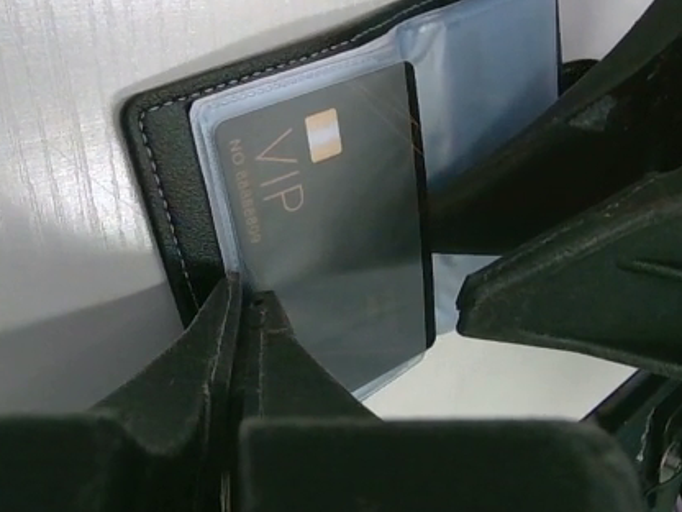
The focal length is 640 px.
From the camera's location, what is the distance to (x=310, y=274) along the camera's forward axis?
0.15m

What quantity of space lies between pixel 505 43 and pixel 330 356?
3.95 inches

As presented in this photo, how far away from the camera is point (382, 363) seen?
18.1 cm

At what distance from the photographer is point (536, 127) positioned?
0.565 feet

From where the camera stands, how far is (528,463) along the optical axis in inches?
1.32

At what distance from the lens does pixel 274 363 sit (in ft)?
0.32

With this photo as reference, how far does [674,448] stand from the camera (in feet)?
1.40

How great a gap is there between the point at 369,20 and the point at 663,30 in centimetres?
7.5

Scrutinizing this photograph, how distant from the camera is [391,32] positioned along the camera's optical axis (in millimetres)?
155

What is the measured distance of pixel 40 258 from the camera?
0.12m

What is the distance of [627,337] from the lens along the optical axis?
0.15m

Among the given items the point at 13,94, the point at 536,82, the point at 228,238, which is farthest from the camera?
the point at 536,82

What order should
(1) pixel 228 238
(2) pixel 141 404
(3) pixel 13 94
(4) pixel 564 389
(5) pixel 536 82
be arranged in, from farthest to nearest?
(4) pixel 564 389
(5) pixel 536 82
(1) pixel 228 238
(3) pixel 13 94
(2) pixel 141 404

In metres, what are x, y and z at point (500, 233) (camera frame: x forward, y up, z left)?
(0.181, 0.006, -0.044)

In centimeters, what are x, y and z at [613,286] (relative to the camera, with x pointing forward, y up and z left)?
(14.1, -0.6, -5.7)

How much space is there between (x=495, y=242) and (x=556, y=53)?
0.07 metres

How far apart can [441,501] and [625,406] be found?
371 millimetres

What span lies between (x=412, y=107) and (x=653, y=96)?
0.06 metres

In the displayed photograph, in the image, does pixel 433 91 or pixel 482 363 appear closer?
pixel 433 91

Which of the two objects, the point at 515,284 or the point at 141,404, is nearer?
the point at 141,404

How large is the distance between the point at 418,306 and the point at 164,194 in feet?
0.28

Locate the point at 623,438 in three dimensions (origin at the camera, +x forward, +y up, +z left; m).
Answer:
(0.372, -0.100, -0.155)

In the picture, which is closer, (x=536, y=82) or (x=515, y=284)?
(x=515, y=284)
